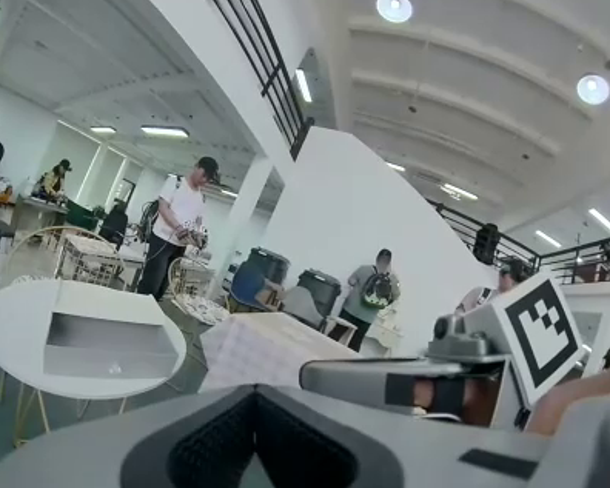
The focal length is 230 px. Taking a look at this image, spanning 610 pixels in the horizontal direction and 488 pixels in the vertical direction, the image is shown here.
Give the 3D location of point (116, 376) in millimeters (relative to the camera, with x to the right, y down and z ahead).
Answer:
(-320, 229, 279)

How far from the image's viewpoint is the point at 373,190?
3.960 m

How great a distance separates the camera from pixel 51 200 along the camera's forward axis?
229.9 cm

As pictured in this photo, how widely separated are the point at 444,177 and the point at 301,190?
18.629 feet

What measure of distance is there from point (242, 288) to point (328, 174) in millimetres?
2543

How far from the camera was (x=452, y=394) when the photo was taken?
113 mm

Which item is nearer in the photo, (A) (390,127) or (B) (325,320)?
(B) (325,320)

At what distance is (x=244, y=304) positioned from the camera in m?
2.646

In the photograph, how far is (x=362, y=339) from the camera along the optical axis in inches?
116.09

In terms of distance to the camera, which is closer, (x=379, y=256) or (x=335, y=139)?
(x=379, y=256)

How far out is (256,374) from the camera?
34.22 inches

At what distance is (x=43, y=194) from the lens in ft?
7.148

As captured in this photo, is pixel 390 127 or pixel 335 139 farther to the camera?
pixel 390 127

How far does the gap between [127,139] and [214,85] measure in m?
4.256

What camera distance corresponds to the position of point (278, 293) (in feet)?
9.517

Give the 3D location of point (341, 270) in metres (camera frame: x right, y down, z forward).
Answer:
(0.570, 0.402, 3.670)

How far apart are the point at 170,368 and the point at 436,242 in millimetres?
4112

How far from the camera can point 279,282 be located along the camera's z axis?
3394 mm

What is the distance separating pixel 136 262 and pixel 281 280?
6.769ft

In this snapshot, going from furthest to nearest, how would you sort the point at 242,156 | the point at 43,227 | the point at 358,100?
the point at 358,100
the point at 242,156
the point at 43,227

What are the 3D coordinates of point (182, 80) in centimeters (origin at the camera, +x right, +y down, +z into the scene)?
(-134.6, -201.5, 227.5)

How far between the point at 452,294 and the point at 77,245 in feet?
15.511

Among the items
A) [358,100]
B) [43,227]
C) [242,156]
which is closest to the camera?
[43,227]
